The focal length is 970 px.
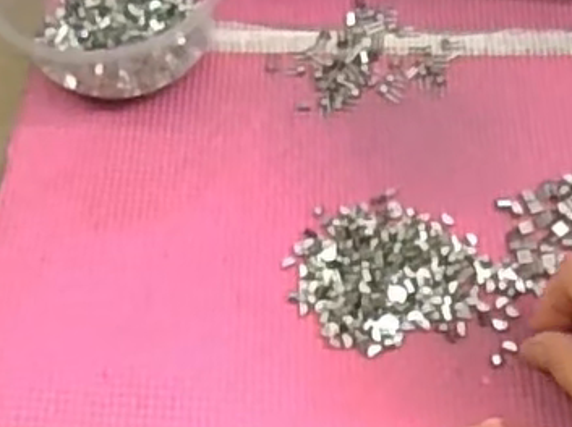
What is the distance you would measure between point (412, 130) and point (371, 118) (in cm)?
2.1

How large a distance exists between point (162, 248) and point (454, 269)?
5.19 inches

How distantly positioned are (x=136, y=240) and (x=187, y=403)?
8.2 cm

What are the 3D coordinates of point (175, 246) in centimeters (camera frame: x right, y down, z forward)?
(-4.9, 1.5, 44.9)

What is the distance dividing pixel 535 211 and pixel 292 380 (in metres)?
0.137

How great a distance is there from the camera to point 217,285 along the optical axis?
0.438 meters

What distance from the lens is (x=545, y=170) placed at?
45.6cm

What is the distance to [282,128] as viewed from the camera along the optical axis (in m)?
0.479

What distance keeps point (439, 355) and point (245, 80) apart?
0.173 metres

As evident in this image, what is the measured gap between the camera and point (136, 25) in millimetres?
500

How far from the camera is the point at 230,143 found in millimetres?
477

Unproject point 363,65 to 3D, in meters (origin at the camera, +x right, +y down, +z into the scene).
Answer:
(0.040, -0.075, 0.490)

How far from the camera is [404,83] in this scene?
0.486 metres

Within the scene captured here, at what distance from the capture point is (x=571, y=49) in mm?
492

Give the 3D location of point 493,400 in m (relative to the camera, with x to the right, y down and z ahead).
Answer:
(0.087, 0.079, 0.404)

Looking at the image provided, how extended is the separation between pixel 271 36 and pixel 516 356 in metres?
0.210

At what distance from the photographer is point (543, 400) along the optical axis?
399 mm

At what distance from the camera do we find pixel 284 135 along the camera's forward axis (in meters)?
0.477
